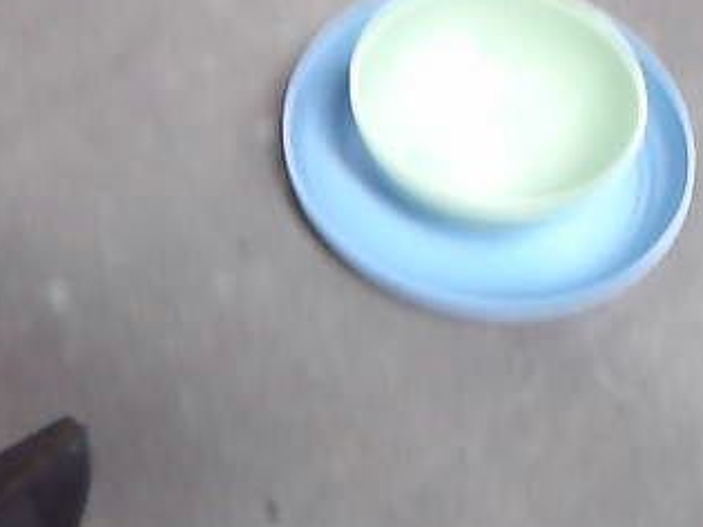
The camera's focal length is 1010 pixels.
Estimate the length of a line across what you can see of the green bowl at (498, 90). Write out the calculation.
Real span ~ 13.5 cm
Edge pixels: (351, 97), (646, 97)
Apparent span = 646 - 351 = 295 px
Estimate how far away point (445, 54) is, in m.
0.51
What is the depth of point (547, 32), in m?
0.50
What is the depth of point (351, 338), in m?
0.45
